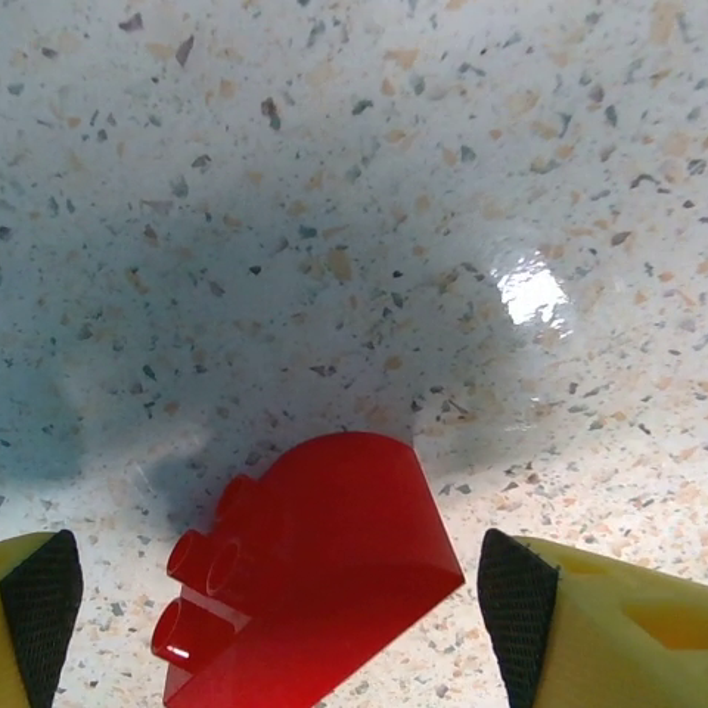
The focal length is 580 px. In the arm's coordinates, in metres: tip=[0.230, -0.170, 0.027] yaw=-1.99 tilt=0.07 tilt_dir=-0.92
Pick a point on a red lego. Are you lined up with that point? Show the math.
Red lego: pixel (323, 556)
Spot straight below the gripper: (280, 564)
Gap right in the picture: about 0.005 m
Gap up in the picture: about 0.011 m
Picture right, in the arm's axes = (cos(yaw), sin(yaw)) = (cos(-1.99), sin(-1.99)) = (-0.407, -0.913)
Picture up, in the arm's axes = (-sin(yaw), cos(yaw)) = (0.913, -0.407)
Move = gap right * picture right + gap up * picture up = 0.005 * (-0.407, -0.913) + 0.011 * (0.913, -0.407) = (0.008, -0.009) m
Target = tip + move = (0.230, -0.170) + (0.008, -0.009) = (0.238, -0.179) m
Distance to move = sqrt(0.008^2 + (-0.009)^2) = 0.012 m
Lined up (within 0.02 m)? 0.012 < 0.02, so yes
